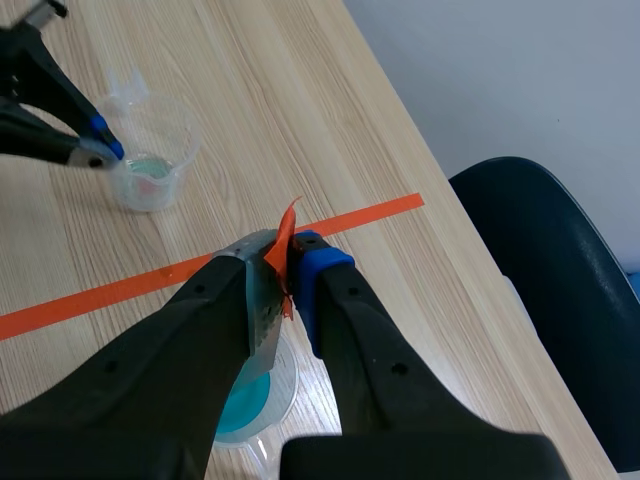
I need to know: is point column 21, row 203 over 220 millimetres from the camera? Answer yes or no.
Yes
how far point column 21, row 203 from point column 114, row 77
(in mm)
~180 millimetres
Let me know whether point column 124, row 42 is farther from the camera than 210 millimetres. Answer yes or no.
Yes
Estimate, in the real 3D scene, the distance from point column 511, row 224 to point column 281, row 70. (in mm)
~391 millimetres
